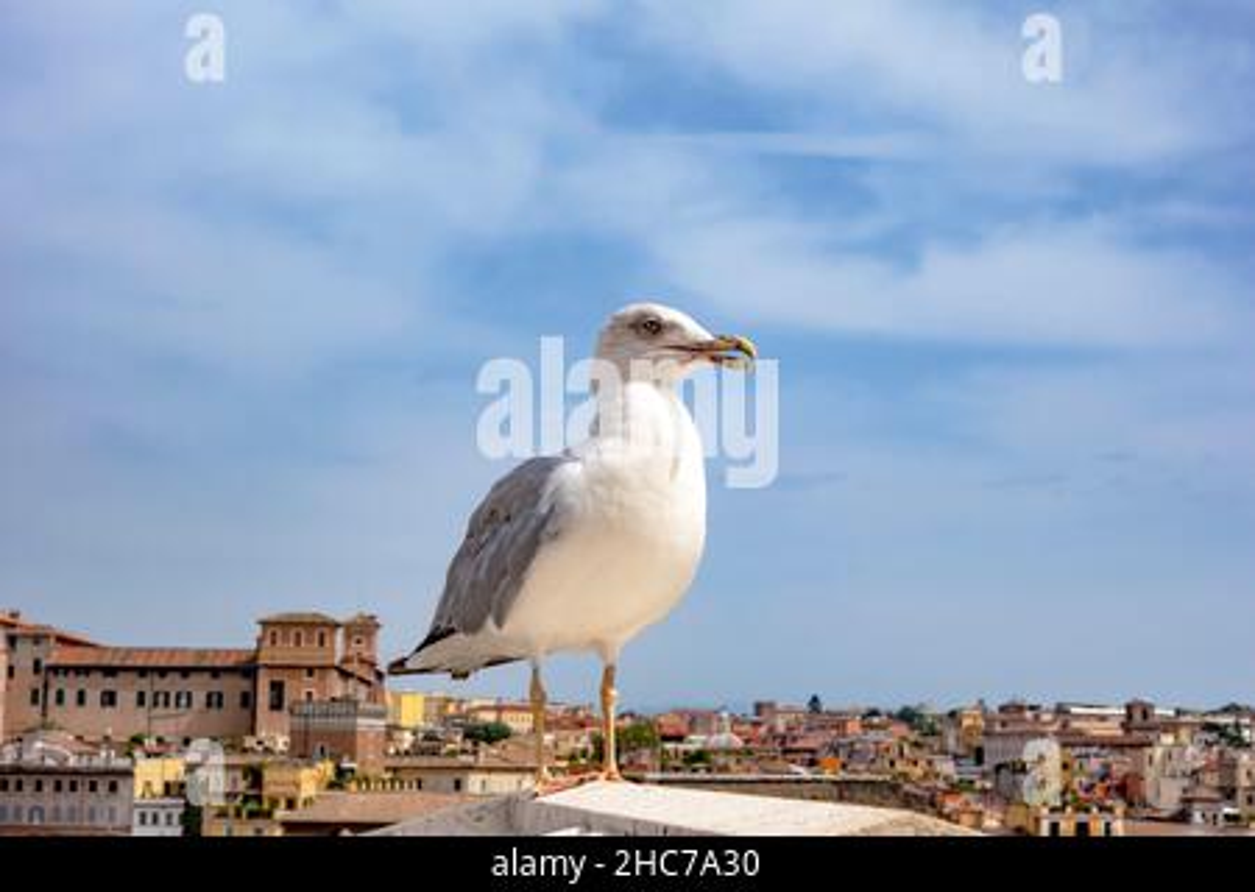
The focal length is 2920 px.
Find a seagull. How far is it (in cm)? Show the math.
Position in the image: (589, 522)
Edge pixels: (539, 779), (701, 327)
Size in pixels = sqrt((701 - 539)^2 + (779 - 327)^2) = 480 px
Actual size ≈ 39.0 cm
Distance = focal length * actual size / size in pixels = 2920 * 39.0 / 480 = 237.2 cm
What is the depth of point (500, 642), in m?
2.478
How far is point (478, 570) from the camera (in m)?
2.480
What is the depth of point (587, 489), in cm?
235.1
